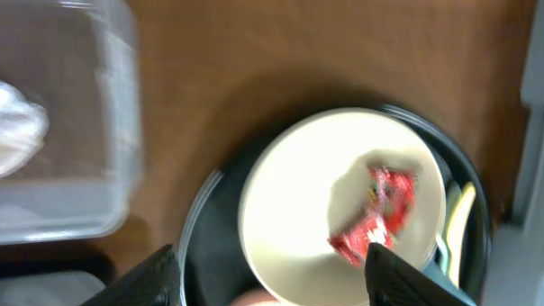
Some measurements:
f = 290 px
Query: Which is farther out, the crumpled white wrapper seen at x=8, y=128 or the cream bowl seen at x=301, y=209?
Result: The cream bowl
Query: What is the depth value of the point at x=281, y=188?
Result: 12.2 inches
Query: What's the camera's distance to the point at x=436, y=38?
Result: 12.7 inches
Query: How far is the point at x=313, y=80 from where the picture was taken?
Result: 12.1 inches
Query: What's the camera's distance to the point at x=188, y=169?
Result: 11.8 inches
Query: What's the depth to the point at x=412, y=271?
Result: 2.8 inches
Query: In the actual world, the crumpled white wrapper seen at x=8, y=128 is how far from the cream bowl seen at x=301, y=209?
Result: 10.8 inches
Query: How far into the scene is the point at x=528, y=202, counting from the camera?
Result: 13.1 inches
